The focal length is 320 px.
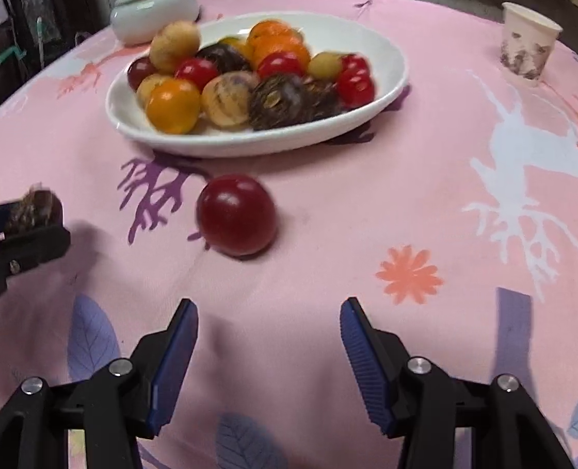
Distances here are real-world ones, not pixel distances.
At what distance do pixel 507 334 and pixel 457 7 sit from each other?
0.992 meters

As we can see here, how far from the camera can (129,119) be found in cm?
21.3

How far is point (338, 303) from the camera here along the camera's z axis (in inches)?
5.71

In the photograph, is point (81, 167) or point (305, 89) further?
point (81, 167)

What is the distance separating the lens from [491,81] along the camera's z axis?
251 mm

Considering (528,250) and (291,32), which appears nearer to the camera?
(528,250)

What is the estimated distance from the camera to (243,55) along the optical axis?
21.9cm

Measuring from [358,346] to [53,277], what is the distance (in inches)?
7.17

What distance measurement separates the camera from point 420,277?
148 mm

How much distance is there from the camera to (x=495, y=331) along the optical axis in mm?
127

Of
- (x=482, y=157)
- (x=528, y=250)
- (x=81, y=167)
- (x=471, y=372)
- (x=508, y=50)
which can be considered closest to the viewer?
(x=471, y=372)

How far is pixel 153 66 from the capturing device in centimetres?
22.4

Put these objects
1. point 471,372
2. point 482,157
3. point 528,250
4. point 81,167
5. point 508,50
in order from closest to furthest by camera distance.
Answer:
point 471,372 < point 528,250 < point 482,157 < point 81,167 < point 508,50

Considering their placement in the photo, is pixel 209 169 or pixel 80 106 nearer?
pixel 209 169

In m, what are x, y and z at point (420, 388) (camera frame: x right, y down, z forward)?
(0.035, 0.040, 0.071)

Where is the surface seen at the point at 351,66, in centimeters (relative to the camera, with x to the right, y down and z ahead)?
(4.9, -12.7, 21.4)

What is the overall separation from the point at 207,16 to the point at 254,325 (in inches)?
18.07

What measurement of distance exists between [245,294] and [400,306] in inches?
2.91

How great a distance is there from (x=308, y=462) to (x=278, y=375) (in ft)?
0.135

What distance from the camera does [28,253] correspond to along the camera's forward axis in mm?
109

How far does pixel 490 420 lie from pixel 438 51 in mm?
359

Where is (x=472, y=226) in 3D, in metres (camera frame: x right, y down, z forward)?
(0.107, -0.004, 0.162)

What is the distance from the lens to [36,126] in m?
0.263
